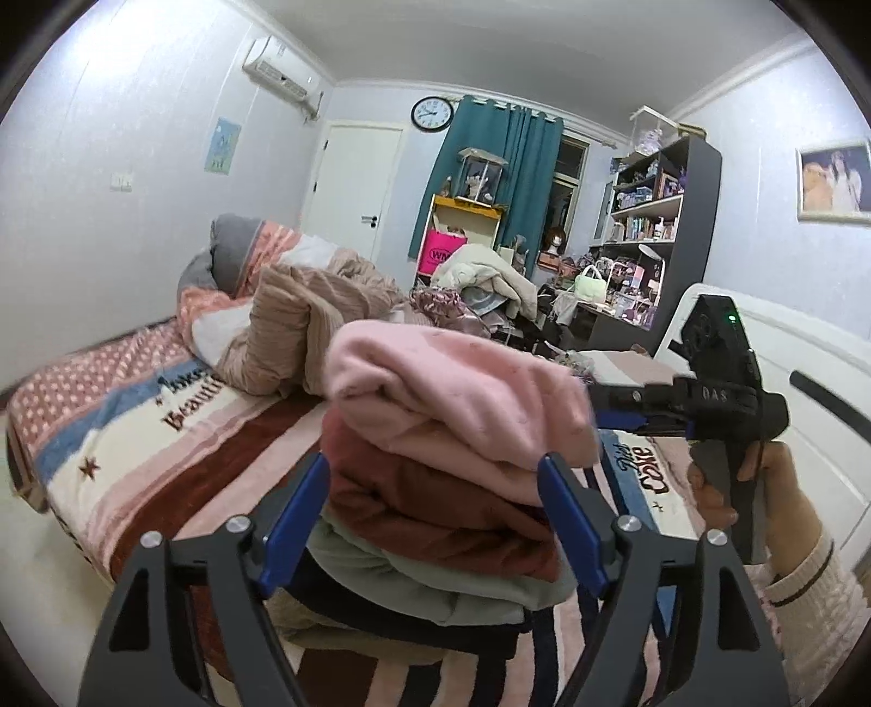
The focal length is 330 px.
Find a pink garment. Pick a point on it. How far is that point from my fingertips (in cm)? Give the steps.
Where the fingertips would meet: at (433, 454), depth ≈ 13.1 cm
Pink garment: at (473, 408), depth ≈ 15.3 cm
Forward = object depth - fingertip depth = 15.3 - 13.1 = 2.2 cm
Right of the fingertips ≈ 1.9 cm
Down from the fingertips ≈ -1.6 cm
Straight-line distance = √(forward² + right² + down²) = √(2.2² + 1.9² + (-1.6)²) = 3.3 cm
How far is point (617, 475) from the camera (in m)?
0.658
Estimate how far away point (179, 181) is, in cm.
145.6
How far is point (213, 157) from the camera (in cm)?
165.6
